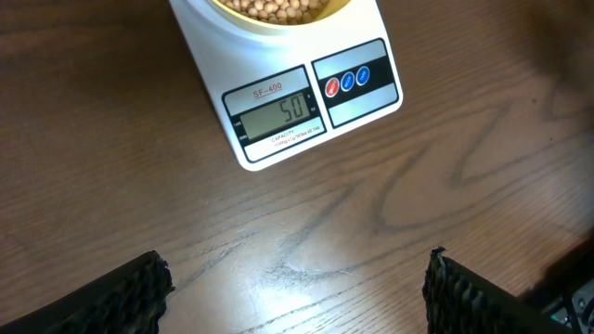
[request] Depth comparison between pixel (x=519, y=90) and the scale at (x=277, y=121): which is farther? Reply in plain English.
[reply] Pixel (x=519, y=90), I'd say.
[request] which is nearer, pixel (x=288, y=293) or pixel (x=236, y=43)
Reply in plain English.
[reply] The closer one is pixel (x=236, y=43).
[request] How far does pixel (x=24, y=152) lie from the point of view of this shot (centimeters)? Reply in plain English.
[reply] 20.0 centimeters, roughly.
